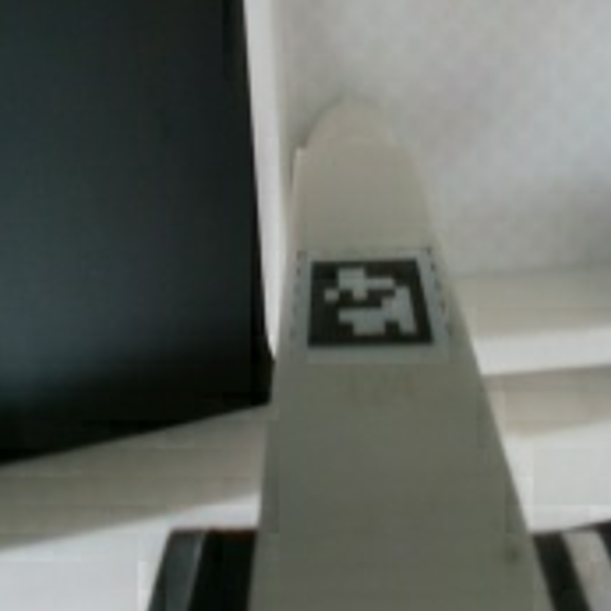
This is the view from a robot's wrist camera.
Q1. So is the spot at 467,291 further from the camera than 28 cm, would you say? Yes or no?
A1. No

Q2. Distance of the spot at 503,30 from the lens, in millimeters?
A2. 160 mm

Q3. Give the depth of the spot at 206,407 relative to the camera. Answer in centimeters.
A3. 19.6 cm

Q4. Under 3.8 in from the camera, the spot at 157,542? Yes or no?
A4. No

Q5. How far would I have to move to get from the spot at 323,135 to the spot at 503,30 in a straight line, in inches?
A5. 2.2 in

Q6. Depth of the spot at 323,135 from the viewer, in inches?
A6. 6.4 in

